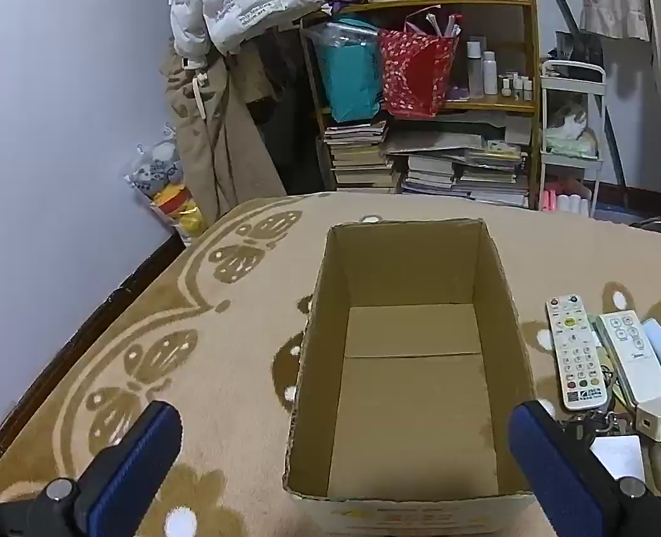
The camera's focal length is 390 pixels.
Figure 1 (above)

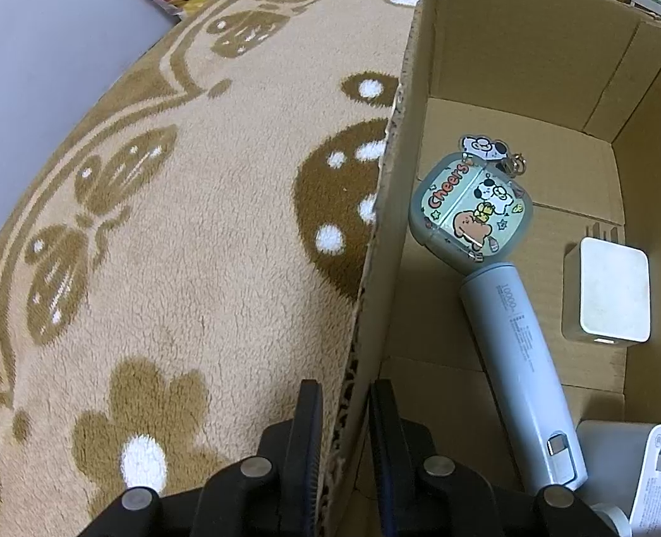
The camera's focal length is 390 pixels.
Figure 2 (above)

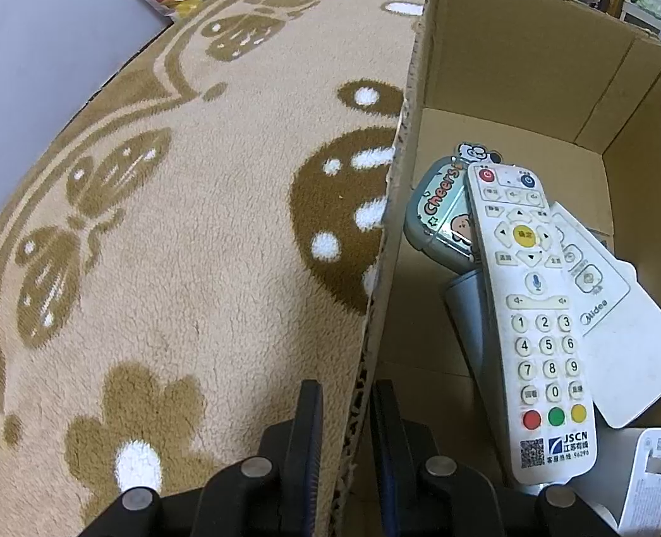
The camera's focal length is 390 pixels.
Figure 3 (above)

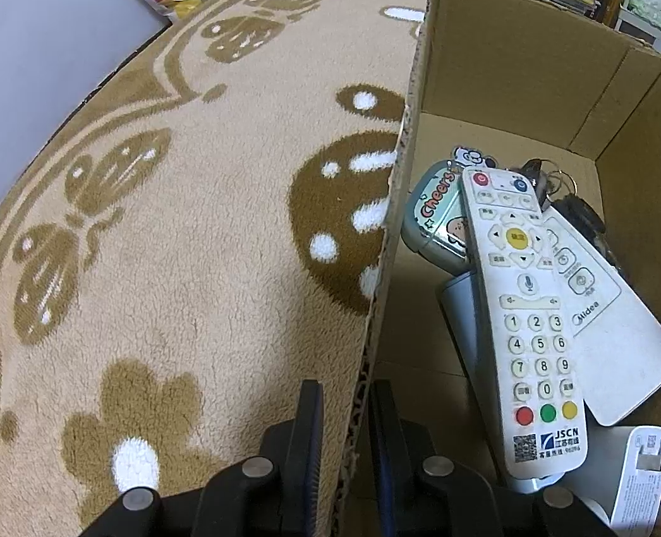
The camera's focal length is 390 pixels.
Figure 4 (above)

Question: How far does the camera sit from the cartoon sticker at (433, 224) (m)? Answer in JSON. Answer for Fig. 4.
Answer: {"estimate_m": 0.184}

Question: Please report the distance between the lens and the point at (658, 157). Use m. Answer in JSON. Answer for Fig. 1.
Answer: {"estimate_m": 1.015}

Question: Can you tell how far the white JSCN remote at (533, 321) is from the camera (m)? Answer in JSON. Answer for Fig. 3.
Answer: {"estimate_m": 0.137}

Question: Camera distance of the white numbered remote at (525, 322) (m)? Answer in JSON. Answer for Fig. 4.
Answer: {"estimate_m": 0.143}

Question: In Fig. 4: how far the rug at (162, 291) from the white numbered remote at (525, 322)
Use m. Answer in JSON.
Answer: {"estimate_m": 0.193}

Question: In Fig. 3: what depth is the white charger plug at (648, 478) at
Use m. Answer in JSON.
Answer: {"estimate_m": 0.095}

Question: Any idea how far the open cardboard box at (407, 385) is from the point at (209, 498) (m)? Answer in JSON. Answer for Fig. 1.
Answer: {"estimate_m": 0.205}

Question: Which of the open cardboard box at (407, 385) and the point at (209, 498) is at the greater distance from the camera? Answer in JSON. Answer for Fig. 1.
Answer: {"estimate": "open cardboard box at (407, 385)"}

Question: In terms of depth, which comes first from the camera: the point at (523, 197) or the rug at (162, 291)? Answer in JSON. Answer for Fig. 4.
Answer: {"estimate": "point at (523, 197)"}

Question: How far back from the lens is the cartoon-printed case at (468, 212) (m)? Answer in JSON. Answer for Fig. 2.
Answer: {"estimate_m": 0.173}

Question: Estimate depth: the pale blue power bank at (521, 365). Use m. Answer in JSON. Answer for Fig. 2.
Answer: {"estimate_m": 0.142}

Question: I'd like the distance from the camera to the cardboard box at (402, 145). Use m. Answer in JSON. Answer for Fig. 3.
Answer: {"estimate_m": 0.099}

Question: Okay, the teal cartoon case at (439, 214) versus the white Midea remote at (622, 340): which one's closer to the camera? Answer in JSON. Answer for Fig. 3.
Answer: {"estimate": "white Midea remote"}

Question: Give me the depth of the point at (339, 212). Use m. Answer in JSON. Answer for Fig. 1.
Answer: {"estimate_m": 0.620}

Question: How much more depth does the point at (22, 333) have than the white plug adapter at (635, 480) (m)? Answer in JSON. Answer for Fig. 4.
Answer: {"estimate_m": 0.120}

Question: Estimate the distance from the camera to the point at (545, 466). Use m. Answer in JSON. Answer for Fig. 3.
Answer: {"estimate_m": 0.112}

